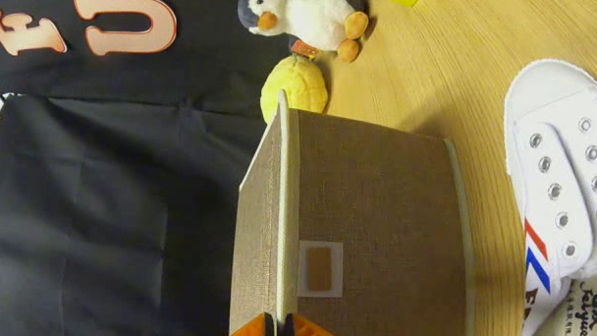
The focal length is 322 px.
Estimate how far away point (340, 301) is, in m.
0.180
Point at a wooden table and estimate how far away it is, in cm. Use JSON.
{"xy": [498, 24], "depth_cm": 20.3}
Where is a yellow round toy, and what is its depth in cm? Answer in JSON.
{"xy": [296, 86], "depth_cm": 54.8}
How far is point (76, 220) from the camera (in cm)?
102.1
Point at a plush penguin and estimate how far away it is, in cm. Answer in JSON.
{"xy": [307, 14], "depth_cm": 44.0}
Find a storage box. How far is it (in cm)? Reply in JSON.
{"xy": [385, 250], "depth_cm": 20.3}
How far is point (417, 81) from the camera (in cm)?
33.7
